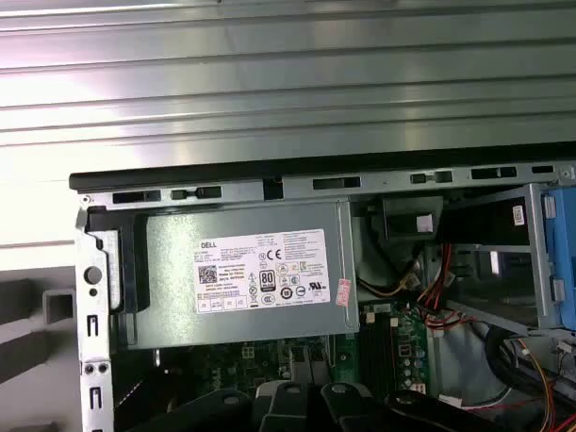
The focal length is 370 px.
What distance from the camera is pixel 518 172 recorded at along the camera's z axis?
21.6 cm

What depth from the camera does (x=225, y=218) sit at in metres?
0.22

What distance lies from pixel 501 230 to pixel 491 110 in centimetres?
19.4

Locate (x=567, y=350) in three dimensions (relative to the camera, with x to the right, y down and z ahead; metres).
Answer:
(0.276, 0.133, 0.364)

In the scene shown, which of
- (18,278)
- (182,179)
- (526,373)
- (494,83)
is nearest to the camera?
(182,179)

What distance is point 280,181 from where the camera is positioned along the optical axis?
0.21 meters

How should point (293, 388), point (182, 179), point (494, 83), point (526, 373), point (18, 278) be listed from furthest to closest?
point (494, 83) > point (18, 278) > point (526, 373) > point (182, 179) > point (293, 388)

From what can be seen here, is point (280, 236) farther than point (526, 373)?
No

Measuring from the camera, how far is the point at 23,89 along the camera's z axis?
37.7cm

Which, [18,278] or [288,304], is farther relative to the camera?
[18,278]

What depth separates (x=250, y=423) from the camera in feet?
0.32

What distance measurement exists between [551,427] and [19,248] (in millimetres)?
511

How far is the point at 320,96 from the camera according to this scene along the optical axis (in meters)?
0.39

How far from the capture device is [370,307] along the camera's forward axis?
352 millimetres

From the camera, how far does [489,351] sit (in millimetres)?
318

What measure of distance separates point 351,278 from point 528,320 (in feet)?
0.41

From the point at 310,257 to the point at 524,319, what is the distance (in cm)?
15.0

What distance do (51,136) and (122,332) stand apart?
0.27 m

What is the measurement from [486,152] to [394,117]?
0.18 meters

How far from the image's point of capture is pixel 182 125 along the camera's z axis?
380 mm

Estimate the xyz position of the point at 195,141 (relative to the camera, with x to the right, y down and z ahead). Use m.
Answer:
(-0.094, -0.075, 0.379)

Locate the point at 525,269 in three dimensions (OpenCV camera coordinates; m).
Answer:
(0.233, 0.052, 0.364)

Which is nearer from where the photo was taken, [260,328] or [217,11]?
[260,328]
